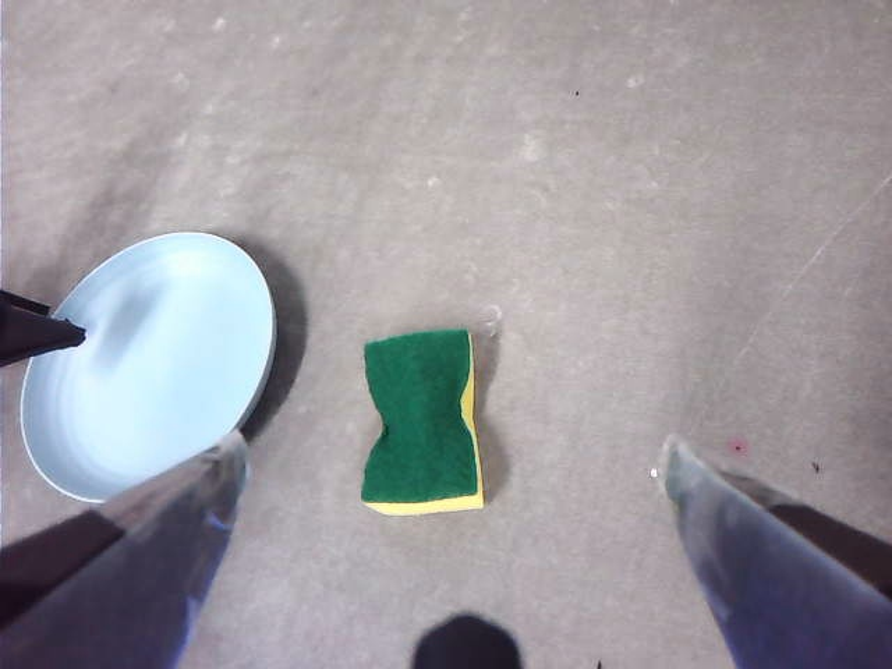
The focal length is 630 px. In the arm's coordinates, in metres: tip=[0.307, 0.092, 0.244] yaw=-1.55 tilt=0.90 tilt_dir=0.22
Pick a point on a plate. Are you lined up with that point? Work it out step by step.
Plate: pixel (169, 372)
Going straight down, the gripper lands at: (557, 589)
Offset right in the image ≈ -0.265 m
Offset up in the image ≈ 0.150 m
Image right, in the arm's axes = (cos(yaw), sin(yaw)) = (cos(-1.55), sin(-1.55)) = (0.021, -1.000)
Image up, in the arm's axes = (-sin(yaw), cos(yaw)) = (1.000, 0.021)
Move = offset right · image right + offset up · image up = -0.265 · (0.021, -1.000) + 0.150 · (1.000, 0.021) = (0.144, 0.268) m
Target = tip + move = (0.307, 0.092) + (0.144, 0.268) = (0.451, 0.360) m
Distance to move = √(0.144² + 0.268²) = 0.304 m
Lined up (within 0.02 m)? 0.304 ≥ 0.02, so no
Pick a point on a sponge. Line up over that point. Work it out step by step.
Sponge: pixel (407, 390)
Going straight down, the gripper lands at: (557, 589)
Offset right in the image ≈ -0.075 m
Offset up in the image ≈ 0.104 m
Image right, in the arm's axes = (cos(yaw), sin(yaw)) = (cos(-1.55), sin(-1.55)) = (0.021, -1.000)
Image up, in the arm's axes = (-sin(yaw), cos(yaw)) = (1.000, 0.021)
Move = offset right · image right + offset up · image up = -0.075 · (0.021, -1.000) + 0.104 · (1.000, 0.021) = (0.102, 0.077) m
Target = tip + move = (0.307, 0.092) + (0.102, 0.077) = (0.409, 0.169) m
Distance to move = √(0.102² + 0.077²) = 0.128 m
Lined up before the move (within 0.02 m)? 0.128 ≥ 0.02, so no
